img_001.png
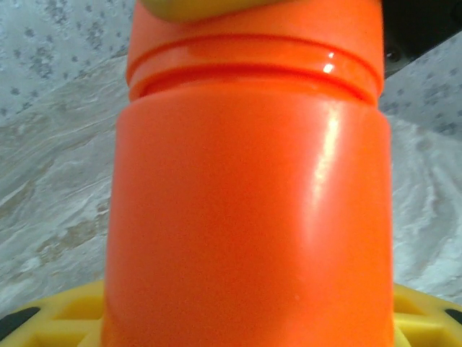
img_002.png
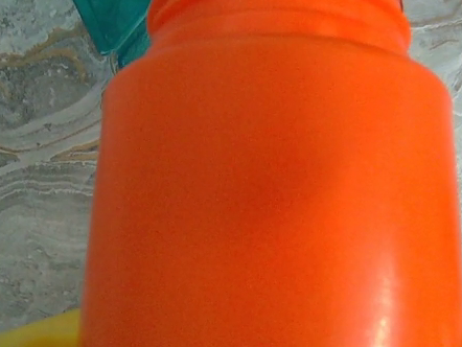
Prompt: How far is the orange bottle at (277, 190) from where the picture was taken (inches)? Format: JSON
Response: {"value_in": 2.0}

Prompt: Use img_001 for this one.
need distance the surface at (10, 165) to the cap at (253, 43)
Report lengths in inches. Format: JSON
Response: {"value_in": 16.4}

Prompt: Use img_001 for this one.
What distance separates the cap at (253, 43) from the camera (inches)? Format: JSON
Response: {"value_in": 1.9}

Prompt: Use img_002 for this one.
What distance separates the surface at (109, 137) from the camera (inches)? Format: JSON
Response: {"value_in": 2.5}

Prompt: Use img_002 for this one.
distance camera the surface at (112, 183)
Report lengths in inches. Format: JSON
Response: {"value_in": 2.4}

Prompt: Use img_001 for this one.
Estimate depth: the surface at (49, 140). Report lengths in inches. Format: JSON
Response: {"value_in": 15.2}

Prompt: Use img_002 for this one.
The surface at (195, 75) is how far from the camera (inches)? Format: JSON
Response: {"value_in": 2.2}

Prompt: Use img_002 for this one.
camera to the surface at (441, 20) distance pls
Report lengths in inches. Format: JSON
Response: {"value_in": 7.4}

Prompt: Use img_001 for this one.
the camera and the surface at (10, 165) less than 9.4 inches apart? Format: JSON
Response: {"value": false}

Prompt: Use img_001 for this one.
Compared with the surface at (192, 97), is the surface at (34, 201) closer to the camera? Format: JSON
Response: {"value": false}

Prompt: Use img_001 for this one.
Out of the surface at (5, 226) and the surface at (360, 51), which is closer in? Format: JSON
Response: {"value": "surface at (360, 51)"}

